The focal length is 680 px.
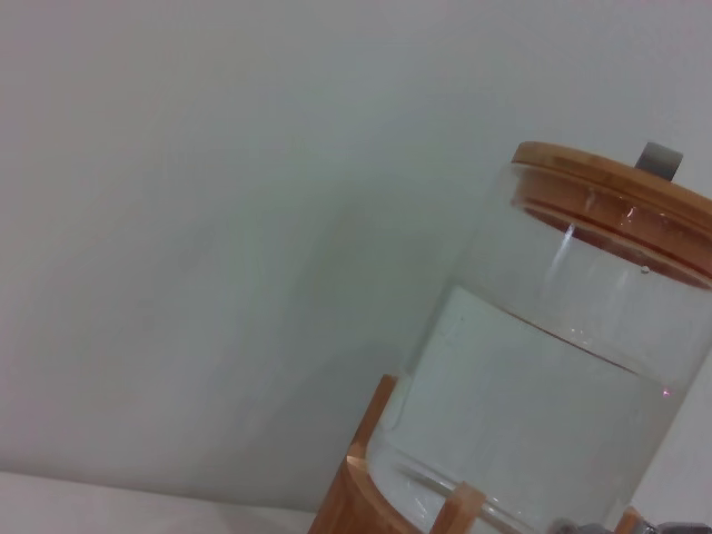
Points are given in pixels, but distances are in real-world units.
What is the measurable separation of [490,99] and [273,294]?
21.3 cm

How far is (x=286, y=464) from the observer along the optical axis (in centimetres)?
52.9

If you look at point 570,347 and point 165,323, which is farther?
point 165,323

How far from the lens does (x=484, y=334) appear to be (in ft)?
1.19

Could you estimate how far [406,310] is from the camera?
52.8 centimetres

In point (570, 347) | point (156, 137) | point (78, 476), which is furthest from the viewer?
point (78, 476)

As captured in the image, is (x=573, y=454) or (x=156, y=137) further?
(x=156, y=137)

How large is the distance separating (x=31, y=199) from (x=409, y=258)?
0.26 m

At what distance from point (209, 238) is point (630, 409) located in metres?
0.27

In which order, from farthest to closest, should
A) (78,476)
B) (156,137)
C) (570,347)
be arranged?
(78,476) > (156,137) > (570,347)

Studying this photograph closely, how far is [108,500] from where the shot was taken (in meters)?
0.45

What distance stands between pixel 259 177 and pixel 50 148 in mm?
125

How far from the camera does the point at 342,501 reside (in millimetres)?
443

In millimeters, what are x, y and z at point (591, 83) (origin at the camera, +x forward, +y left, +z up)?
(531, -188, 145)

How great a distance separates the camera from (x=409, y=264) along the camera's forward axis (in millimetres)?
515

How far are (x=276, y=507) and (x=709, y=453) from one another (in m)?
0.54

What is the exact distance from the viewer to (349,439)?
21.52 inches

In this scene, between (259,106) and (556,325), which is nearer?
(556,325)

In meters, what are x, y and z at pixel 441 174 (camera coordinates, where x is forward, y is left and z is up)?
(0.501, -0.068, 0.071)

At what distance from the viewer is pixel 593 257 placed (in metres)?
0.34

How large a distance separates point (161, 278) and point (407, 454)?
0.630 feet

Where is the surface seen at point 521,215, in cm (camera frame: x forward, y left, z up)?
(37.2, -9.4, 3.0)

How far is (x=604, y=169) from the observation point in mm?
331
